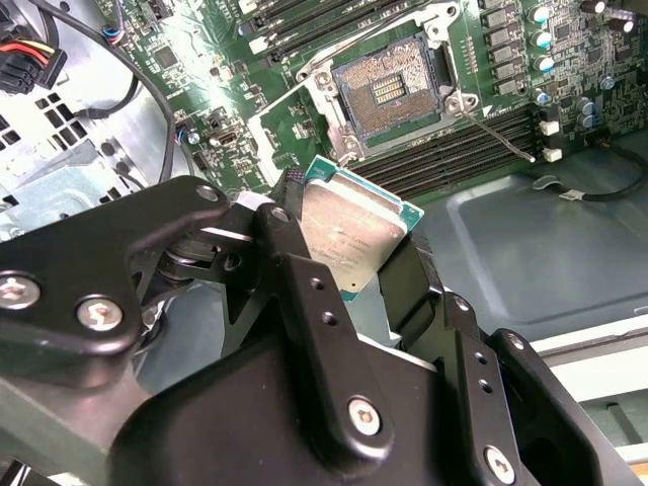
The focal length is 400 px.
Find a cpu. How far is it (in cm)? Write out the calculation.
Pixel: (349, 238)
Opposite edges: (303, 188), (387, 258)
Size in the image = √((387 − 303)² + (258 − 188)²) = 109 px
True size ≈ 4.2 cm
Distance from the camera = focal length × true size ÷ size in the image = 400 × 4.2 ÷ 109 = 15.4 cm
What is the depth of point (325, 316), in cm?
8.2
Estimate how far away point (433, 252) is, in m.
0.261
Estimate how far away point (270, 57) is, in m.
0.242
